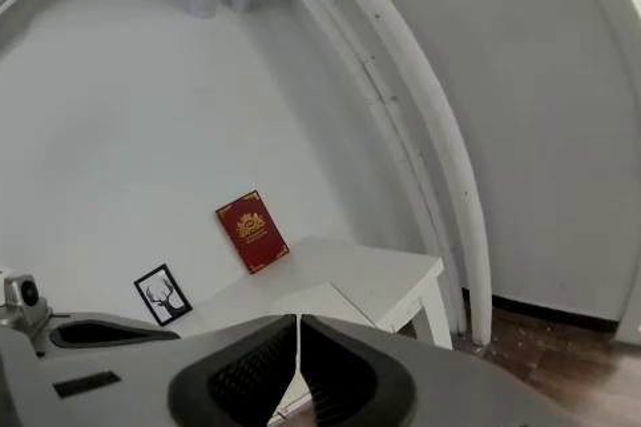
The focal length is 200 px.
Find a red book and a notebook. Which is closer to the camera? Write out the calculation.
Red book: at (253, 230), depth: about 74.1 cm
Notebook: at (326, 298), depth: about 36.6 cm
Comparison: 36.6 < 74.1
Answer: notebook
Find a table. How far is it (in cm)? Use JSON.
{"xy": [387, 277], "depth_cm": 33.0}
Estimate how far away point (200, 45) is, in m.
0.697
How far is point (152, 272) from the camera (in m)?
0.646
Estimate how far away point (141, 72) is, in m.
0.611
